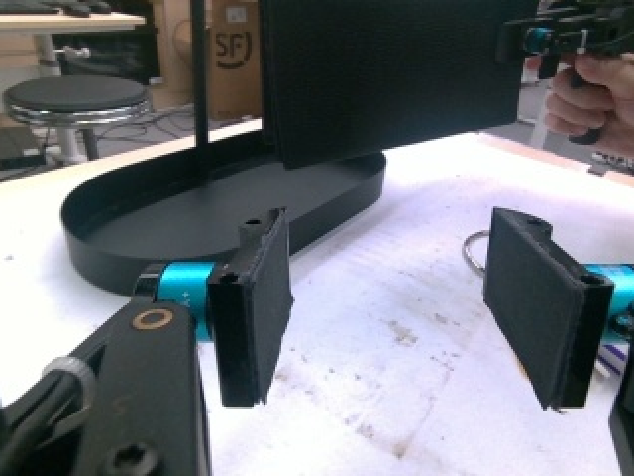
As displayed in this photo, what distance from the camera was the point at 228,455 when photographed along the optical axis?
18.7cm

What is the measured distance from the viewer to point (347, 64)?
0.788 feet

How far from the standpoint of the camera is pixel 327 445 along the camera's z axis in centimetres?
19.2

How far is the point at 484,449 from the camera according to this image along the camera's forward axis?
192 mm

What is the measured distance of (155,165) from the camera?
0.38 meters

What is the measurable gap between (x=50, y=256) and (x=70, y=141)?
5.911 ft

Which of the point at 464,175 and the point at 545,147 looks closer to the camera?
the point at 464,175

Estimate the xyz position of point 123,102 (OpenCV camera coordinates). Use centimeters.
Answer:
(-45.9, -32.5, 106.3)

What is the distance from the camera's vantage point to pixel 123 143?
2138 mm

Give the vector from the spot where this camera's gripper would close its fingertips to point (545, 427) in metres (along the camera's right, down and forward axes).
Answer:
(0.094, 0.086, 0.090)

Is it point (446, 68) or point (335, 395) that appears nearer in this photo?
point (335, 395)

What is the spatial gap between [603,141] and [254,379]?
38.5 cm

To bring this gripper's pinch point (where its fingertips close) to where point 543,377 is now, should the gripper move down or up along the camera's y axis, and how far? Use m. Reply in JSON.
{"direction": "down", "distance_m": 0.020}

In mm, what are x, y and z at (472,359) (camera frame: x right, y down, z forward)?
(89, 69, 238)

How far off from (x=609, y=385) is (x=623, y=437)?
200mm

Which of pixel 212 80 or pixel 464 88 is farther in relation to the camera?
pixel 212 80

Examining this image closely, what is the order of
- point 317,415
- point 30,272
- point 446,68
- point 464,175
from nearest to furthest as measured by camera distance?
point 317,415, point 446,68, point 30,272, point 464,175

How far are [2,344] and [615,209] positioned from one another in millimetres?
523

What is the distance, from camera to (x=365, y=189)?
37.4 cm

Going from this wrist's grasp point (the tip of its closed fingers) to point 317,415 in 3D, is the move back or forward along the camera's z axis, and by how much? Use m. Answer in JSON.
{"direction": "forward", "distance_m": 0.092}

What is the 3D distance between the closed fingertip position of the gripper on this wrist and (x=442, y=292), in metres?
0.19

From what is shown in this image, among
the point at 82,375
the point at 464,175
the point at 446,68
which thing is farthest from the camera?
the point at 464,175

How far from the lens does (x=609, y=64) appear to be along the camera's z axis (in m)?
0.29

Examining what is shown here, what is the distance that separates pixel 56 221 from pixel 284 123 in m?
0.21

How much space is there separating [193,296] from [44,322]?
211 mm

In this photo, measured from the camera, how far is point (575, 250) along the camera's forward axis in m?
0.35

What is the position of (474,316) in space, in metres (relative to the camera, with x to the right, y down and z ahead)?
(0.102, 0.051, 0.270)
